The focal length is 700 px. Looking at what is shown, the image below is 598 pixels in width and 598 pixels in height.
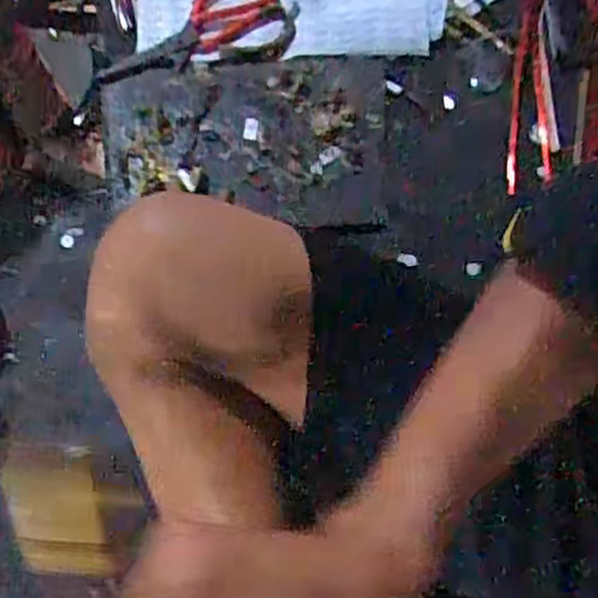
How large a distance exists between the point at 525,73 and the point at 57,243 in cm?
48.1

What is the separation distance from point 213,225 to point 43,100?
0.293 meters

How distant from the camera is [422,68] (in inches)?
29.68

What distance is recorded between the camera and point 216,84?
719 mm

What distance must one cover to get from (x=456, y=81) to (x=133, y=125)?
316 mm

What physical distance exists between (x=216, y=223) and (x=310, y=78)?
0.991 ft

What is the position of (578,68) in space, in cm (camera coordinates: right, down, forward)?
(26.1, -21.1, 75.9)

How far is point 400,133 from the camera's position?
731mm

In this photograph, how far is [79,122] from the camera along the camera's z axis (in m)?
0.693

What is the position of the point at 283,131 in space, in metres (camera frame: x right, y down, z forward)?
(-0.020, -0.150, 0.699)

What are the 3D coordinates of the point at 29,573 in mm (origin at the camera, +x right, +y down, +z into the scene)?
(-228, 231, 541)

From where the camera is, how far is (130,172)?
671 mm

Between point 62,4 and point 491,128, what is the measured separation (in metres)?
0.448

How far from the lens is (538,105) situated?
0.743m

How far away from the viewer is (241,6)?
76.6 cm

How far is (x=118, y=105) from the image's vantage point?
70.2 centimetres

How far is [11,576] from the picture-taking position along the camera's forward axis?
21.03 inches
